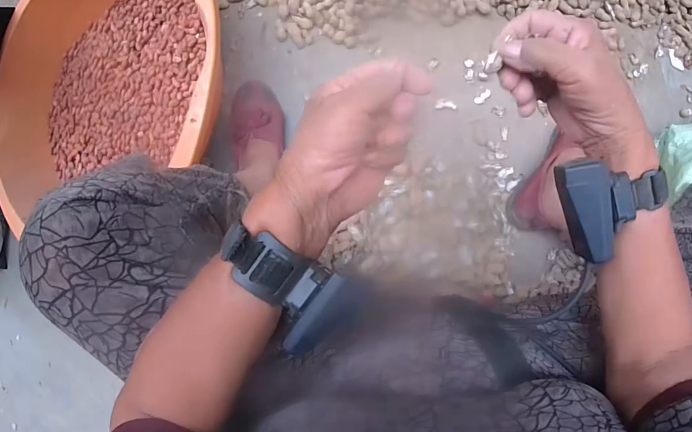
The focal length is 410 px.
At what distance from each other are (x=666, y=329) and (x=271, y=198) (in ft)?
0.970

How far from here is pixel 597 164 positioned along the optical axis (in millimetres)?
224

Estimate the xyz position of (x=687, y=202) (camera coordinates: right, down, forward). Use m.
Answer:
(0.438, -0.011, 0.389)

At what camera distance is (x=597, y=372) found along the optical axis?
0.303m

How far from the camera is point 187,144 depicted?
1.413ft

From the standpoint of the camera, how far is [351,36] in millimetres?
585

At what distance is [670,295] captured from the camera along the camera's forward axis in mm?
224

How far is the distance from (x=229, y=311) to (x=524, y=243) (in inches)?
20.30

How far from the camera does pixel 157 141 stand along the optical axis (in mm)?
578

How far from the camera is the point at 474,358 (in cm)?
28.5

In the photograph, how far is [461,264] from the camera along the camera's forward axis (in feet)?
1.905

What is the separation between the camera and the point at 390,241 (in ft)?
1.948

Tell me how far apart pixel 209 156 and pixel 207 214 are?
307 mm

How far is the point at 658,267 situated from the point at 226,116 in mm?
590

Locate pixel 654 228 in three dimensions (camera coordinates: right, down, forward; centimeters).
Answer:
(21.5, 1.2, 22.6)

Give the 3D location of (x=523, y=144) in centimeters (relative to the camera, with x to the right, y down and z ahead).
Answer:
(27.6, -11.3, 58.5)
